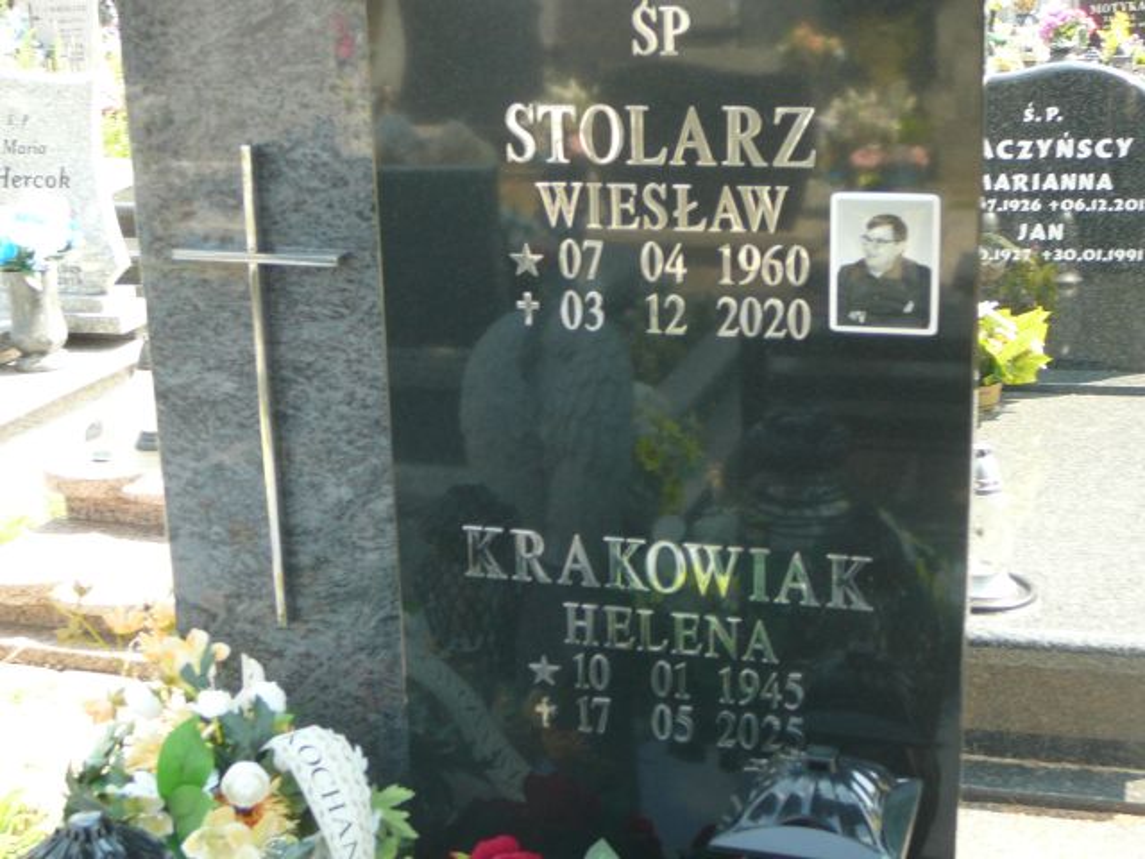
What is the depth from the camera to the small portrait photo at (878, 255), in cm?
146.9
